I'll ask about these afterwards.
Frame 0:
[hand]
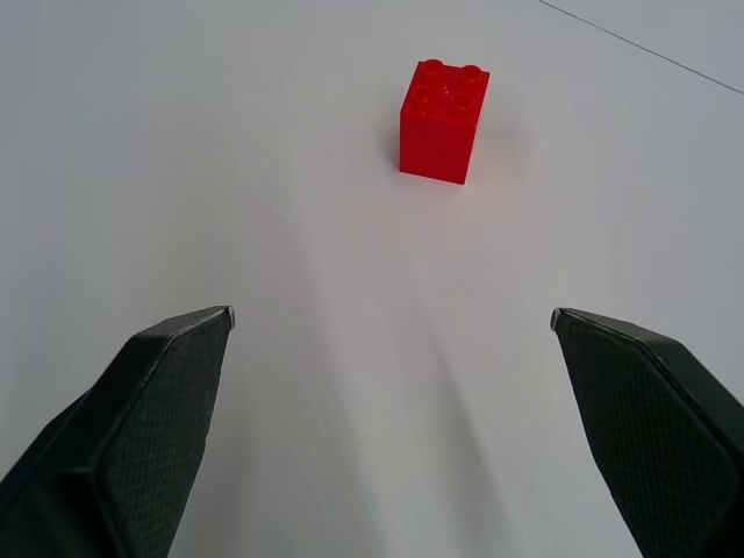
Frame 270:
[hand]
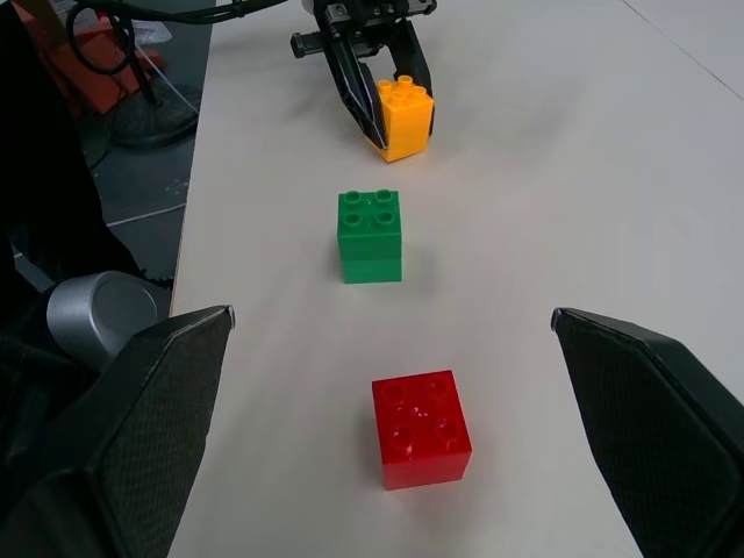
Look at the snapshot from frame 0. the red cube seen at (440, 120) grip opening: 31mm
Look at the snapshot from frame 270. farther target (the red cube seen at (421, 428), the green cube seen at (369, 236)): the green cube
